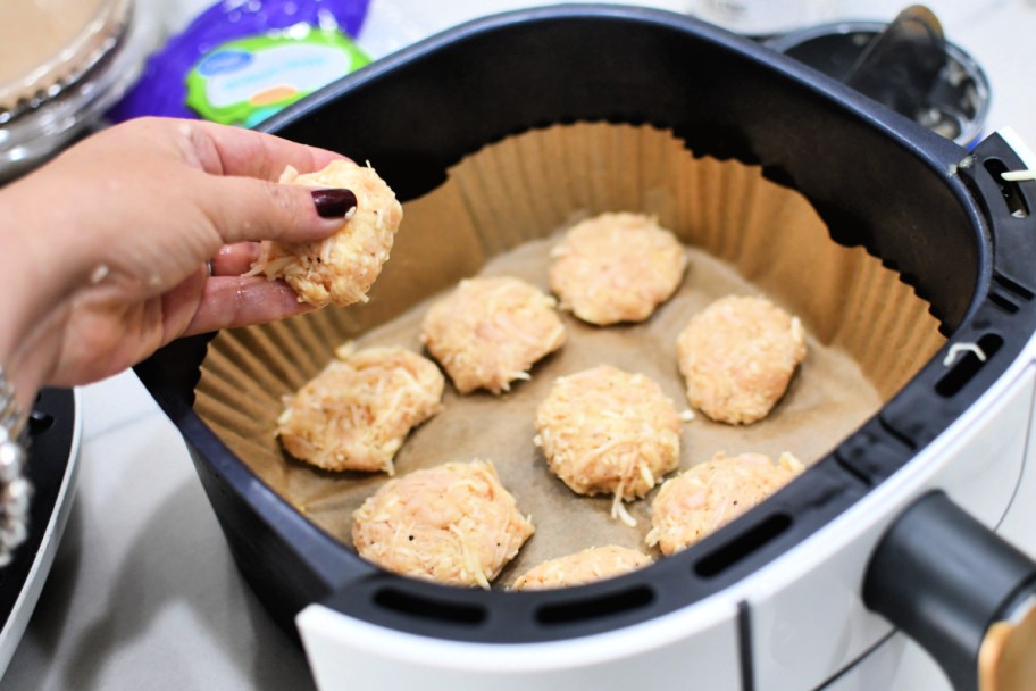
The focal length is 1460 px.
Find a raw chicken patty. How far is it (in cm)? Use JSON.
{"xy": [443, 524], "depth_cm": 42.0}
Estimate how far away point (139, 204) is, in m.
0.335
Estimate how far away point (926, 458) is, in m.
0.322
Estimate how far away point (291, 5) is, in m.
0.606
